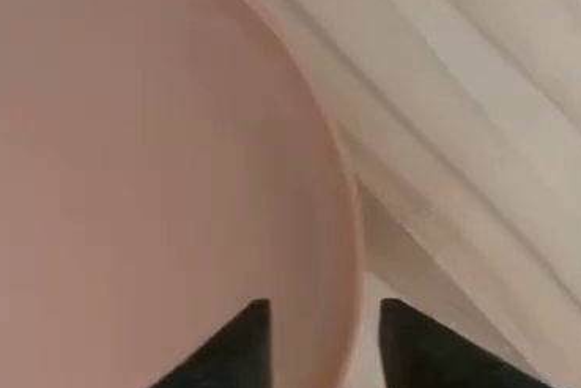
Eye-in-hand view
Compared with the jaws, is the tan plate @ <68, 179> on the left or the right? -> left
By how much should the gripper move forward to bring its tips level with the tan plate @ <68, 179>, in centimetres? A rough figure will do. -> 7 centimetres
